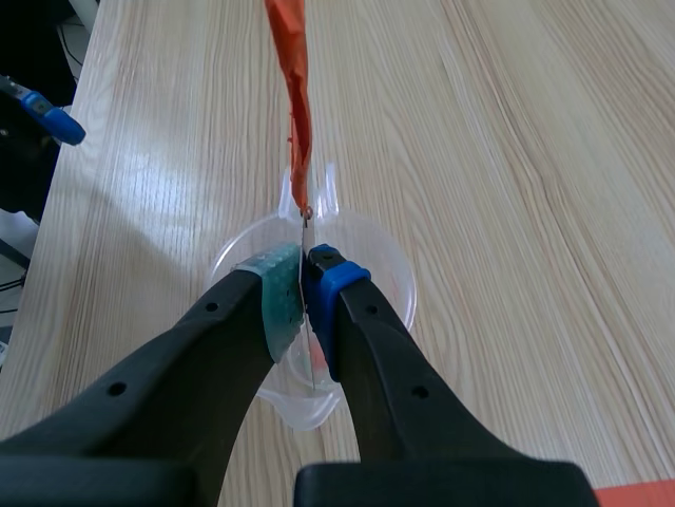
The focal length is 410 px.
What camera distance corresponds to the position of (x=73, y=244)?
1.042 feet

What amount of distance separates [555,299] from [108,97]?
0.434 m

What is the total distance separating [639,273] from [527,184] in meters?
0.099

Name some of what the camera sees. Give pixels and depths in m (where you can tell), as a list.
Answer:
- plate (371, 247): 0.297 m
- beaker (390, 277)

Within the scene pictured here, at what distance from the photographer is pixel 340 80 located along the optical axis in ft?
1.302

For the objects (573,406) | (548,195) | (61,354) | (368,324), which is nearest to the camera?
(368,324)

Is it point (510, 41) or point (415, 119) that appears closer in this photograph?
point (415, 119)

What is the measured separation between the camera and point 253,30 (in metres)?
0.446

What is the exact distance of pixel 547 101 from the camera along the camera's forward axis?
366 millimetres

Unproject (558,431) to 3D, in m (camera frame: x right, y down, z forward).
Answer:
(0.122, 0.102, 0.232)

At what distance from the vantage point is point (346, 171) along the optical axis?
1.112 ft

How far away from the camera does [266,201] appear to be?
0.329m

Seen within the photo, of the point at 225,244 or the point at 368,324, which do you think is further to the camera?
the point at 225,244

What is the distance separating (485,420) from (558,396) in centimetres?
4.6

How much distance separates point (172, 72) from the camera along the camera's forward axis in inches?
16.40

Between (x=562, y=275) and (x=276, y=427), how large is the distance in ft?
0.694

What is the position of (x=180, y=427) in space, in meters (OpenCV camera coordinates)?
(-0.028, 0.030, 0.069)

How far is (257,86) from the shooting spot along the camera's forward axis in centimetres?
40.0
